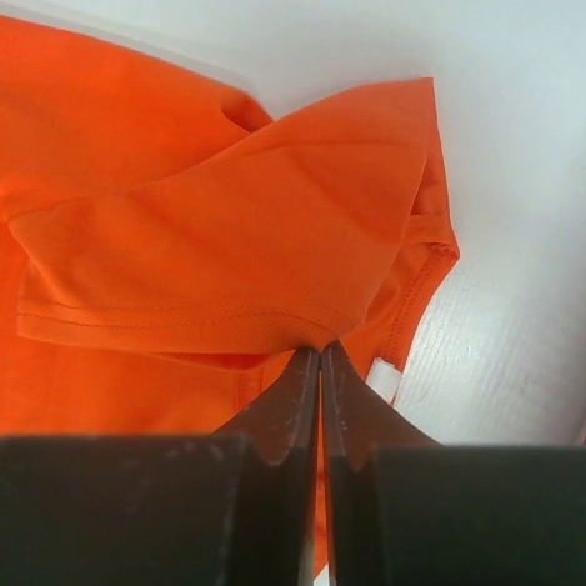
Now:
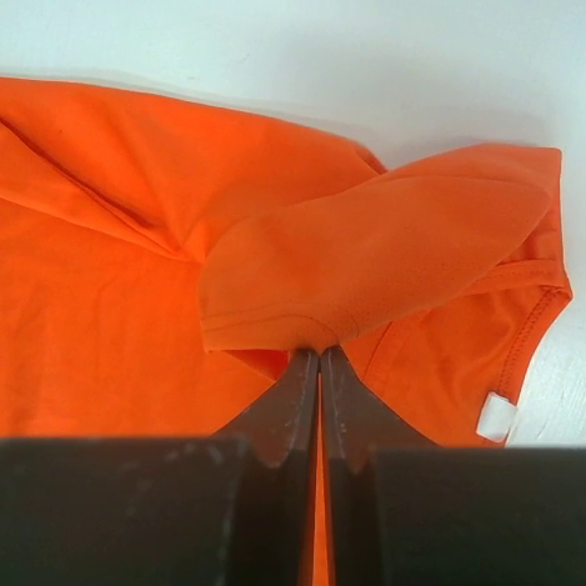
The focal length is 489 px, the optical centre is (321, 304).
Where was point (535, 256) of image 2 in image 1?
[420, 211]
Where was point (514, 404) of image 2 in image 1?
[400, 370]
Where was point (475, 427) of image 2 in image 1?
hidden
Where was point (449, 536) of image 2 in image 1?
on the gripper
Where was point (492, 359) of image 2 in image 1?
[376, 322]
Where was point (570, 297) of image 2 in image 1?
[457, 257]
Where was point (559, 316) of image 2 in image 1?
[446, 277]
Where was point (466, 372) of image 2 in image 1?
[349, 337]
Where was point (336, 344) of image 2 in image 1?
on the gripper
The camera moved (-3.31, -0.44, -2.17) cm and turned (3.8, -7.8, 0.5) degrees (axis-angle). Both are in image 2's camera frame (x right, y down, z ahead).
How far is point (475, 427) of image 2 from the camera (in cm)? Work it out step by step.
In image 1: hidden, so can't triangulate
Depth ≈ 28.9 cm
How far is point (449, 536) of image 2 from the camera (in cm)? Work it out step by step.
In image 1: it moves with the camera, so can't triangulate
Depth ≈ 3.0 cm
